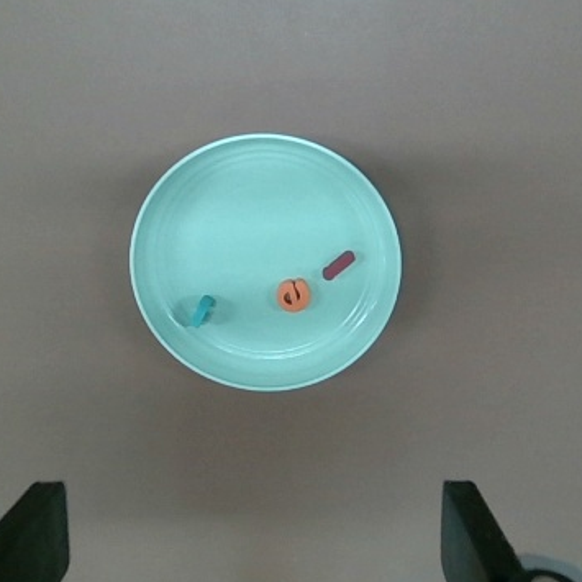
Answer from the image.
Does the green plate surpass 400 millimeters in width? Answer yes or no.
No
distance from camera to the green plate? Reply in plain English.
It's about 473 millimeters away.
